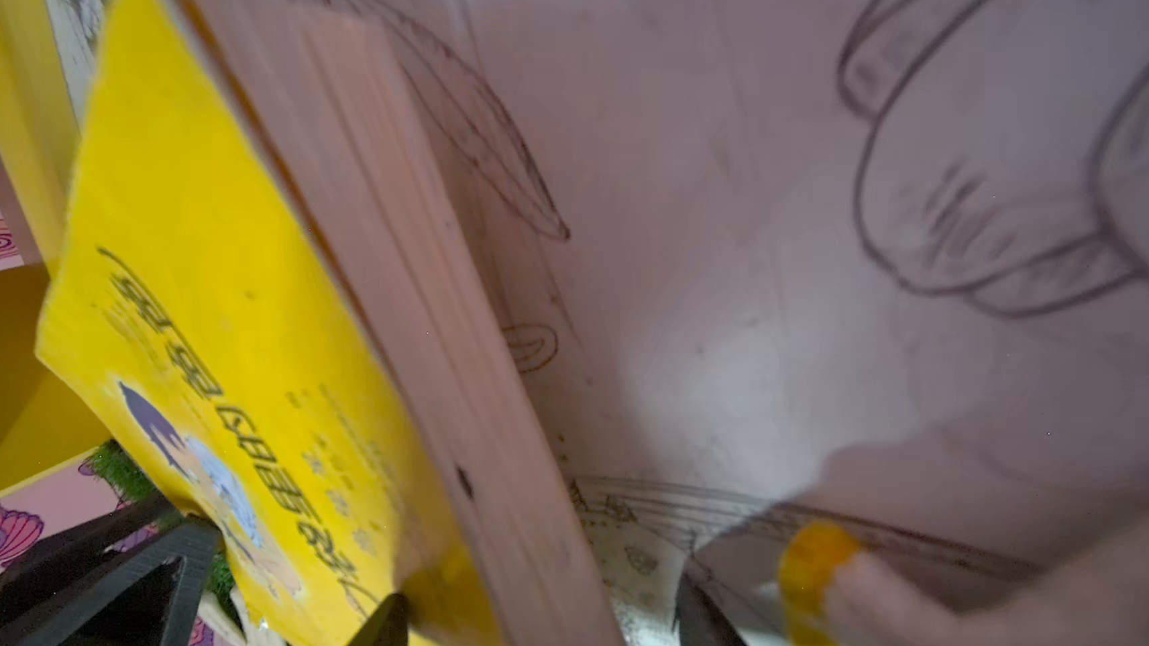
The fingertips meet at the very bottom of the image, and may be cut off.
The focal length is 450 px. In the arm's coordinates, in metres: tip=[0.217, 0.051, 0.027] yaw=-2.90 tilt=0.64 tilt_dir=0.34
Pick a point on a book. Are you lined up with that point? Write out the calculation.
Book: at (271, 331)
Where the gripper would land if it went straight down: (594, 538)
Offset right in the image ≈ -0.039 m
Offset up in the image ≈ 0.058 m
Image right, in the arm's axes = (cos(yaw), sin(yaw)) = (cos(-2.90), sin(-2.90)) = (-0.971, -0.239)
Image up, in the arm's axes = (-sin(yaw), cos(yaw)) = (0.239, -0.971)
Move = offset right × image right + offset up × image up = -0.039 × (-0.971, -0.239) + 0.058 × (0.239, -0.971) = (0.052, -0.047) m
Target = tip + move = (0.217, 0.051) + (0.052, -0.047) = (0.269, 0.004) m
Distance to move = √(0.052² + (-0.047)²) = 0.070 m
Lined up (within 0.02 m)? 0.070 ≥ 0.02, so no
